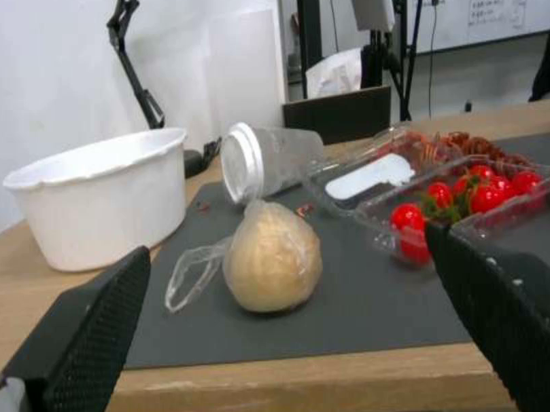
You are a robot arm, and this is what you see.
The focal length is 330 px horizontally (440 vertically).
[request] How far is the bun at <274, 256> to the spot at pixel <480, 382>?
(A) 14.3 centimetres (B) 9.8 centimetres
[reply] (A) 14.3 centimetres
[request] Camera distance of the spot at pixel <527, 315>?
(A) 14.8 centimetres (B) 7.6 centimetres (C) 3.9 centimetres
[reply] (B) 7.6 centimetres
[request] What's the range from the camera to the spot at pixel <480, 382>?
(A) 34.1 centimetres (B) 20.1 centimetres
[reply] (B) 20.1 centimetres
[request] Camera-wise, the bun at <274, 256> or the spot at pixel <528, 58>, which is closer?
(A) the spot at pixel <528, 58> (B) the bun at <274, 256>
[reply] (B) the bun at <274, 256>
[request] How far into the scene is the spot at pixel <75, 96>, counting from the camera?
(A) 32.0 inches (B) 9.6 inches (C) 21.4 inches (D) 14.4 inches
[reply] (A) 32.0 inches
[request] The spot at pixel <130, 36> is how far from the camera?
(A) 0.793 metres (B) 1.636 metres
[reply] (A) 0.793 metres
